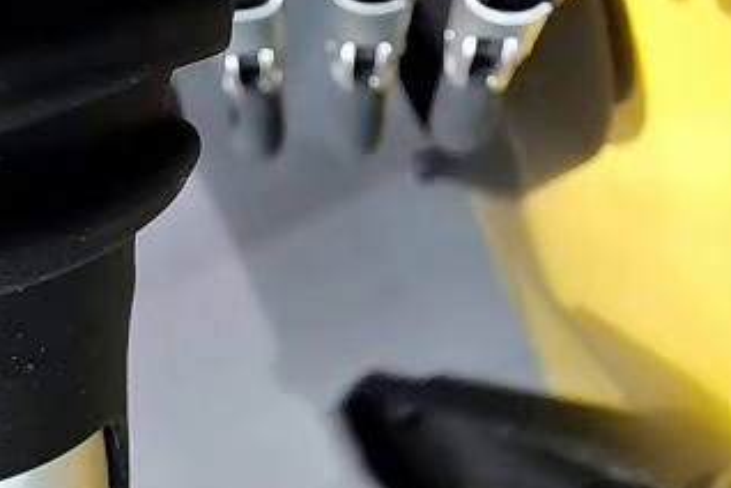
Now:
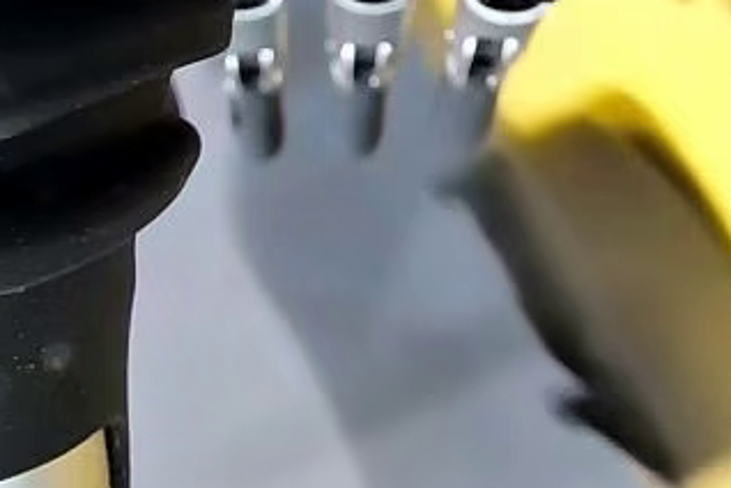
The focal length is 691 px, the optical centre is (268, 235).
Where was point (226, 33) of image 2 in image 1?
on the gripper
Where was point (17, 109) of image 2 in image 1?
on the gripper
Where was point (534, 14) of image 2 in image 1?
on the gripper
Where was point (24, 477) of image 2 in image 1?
on the gripper
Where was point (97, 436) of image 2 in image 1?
on the gripper
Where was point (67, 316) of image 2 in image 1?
on the gripper
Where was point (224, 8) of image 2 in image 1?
on the gripper
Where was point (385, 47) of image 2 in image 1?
on the gripper
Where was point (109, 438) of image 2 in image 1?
on the gripper
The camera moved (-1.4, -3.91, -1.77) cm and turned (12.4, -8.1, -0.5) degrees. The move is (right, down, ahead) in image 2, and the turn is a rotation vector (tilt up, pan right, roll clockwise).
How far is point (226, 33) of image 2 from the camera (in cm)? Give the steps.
Match in image 1: it moves with the camera, so can't triangulate
Estimated depth ≈ 6.9 cm
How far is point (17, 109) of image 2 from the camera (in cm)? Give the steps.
Match in image 1: it moves with the camera, so can't triangulate
Estimated depth ≈ 5.1 cm
